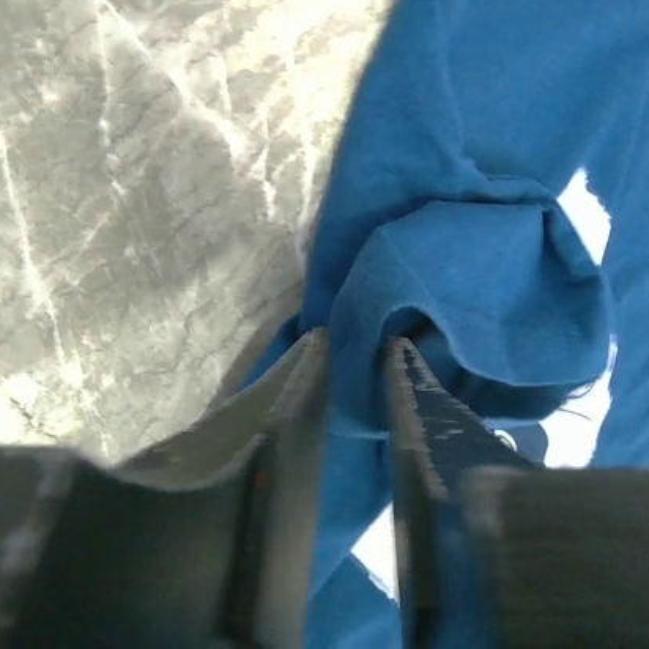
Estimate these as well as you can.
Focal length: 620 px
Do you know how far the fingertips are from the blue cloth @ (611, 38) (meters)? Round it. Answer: about 0.21 m
